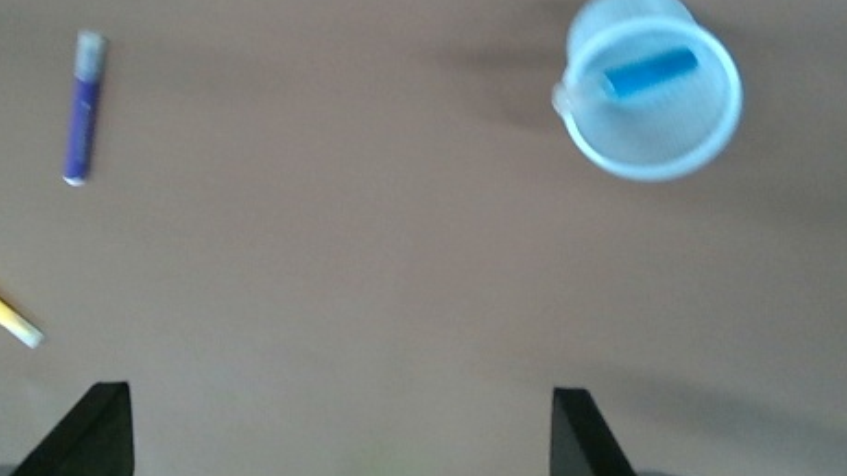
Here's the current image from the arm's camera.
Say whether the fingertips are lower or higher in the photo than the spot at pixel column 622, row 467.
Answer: higher
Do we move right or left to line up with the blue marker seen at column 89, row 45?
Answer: left
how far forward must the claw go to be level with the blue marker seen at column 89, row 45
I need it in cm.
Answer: 38.4 cm
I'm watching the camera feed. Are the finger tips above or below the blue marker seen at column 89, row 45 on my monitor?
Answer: below
